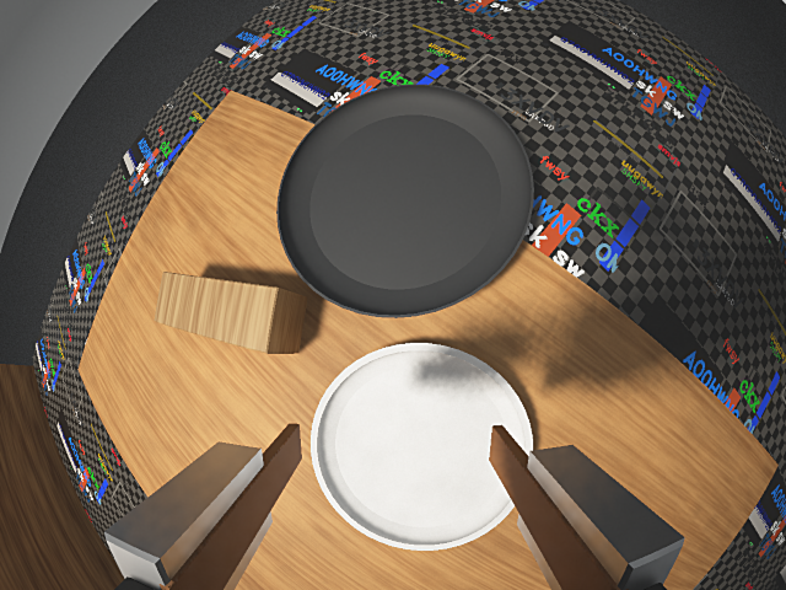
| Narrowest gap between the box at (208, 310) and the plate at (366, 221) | 0.9 centimetres |
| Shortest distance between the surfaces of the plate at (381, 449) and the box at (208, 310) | 3.3 centimetres |
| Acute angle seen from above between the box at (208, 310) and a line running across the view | 9° |
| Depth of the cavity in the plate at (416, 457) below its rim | 0.9 centimetres |
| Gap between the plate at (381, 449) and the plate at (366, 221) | 1.5 centimetres |
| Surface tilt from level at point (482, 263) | 27° |
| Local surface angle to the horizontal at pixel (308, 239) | 23° |
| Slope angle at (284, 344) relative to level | 90° |
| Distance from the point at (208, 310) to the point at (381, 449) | 14.0 centimetres |
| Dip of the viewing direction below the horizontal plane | 75° |
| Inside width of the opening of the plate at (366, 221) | 16.6 centimetres |
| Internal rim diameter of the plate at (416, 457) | 12.5 centimetres |
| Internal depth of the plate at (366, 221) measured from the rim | 1.5 centimetres |
